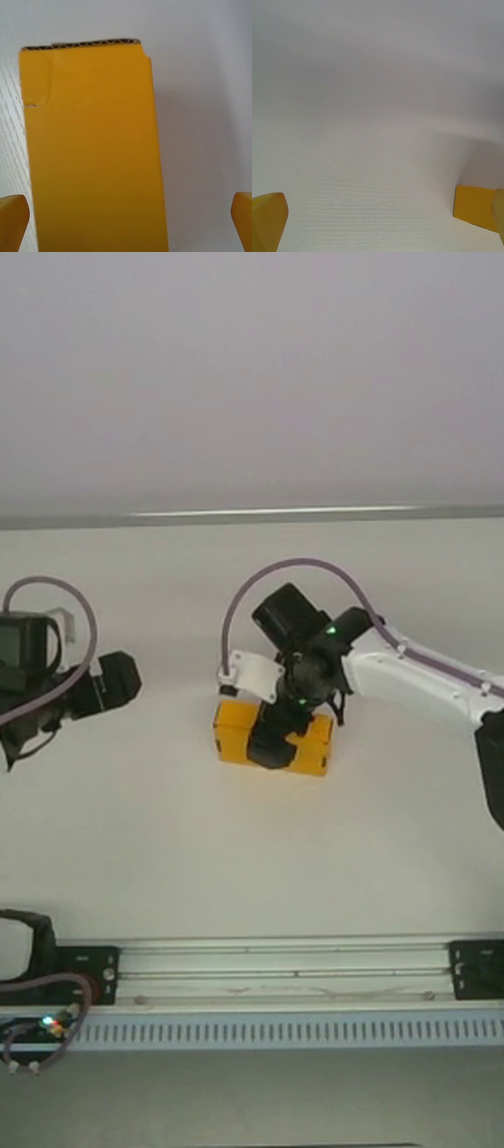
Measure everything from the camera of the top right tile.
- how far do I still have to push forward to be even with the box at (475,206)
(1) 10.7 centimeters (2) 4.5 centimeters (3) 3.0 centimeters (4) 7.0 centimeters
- (1)
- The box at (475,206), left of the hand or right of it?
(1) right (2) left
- (1)
